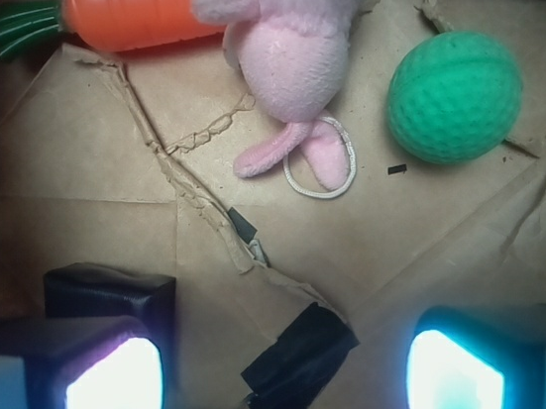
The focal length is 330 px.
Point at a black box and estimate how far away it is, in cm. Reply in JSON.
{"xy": [109, 291], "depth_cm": 11.3}
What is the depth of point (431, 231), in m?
0.129
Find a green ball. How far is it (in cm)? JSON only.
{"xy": [454, 97], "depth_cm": 8.8}
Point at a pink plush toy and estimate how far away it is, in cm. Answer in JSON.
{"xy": [287, 52], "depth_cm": 9.0}
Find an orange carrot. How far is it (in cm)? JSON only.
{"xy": [128, 18], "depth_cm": 10.2}
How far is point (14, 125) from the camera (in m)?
0.130
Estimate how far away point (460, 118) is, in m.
0.090
